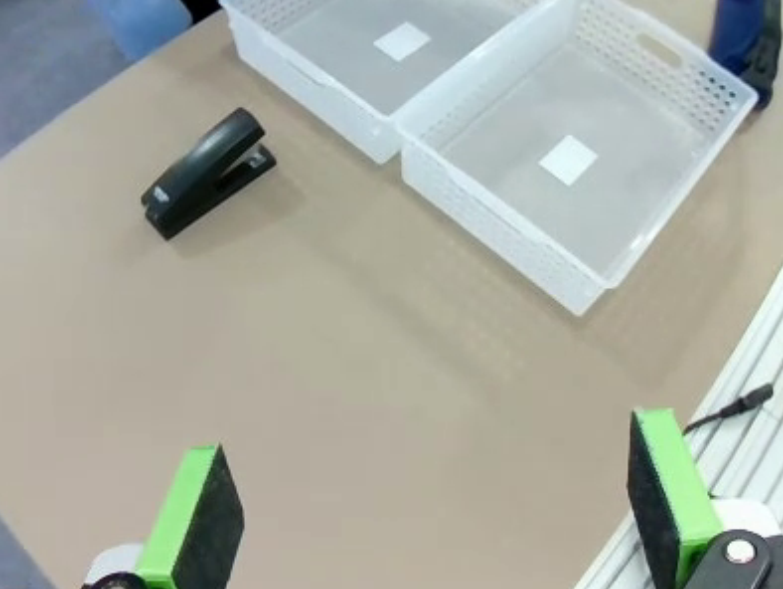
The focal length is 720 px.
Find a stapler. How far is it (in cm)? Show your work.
Position in the image: (209, 172)
Endpoints: (145, 215), (263, 131)
Apparent span = √((263 - 145)² + (215 - 131)²) = 145 px
True span ≈ 11.7 cm
Distance = focal length · true span / apparent span = 720 · 11.7 / 145 = 58.1 cm
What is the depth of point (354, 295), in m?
0.563
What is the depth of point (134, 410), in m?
0.503
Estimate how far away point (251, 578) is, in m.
0.447
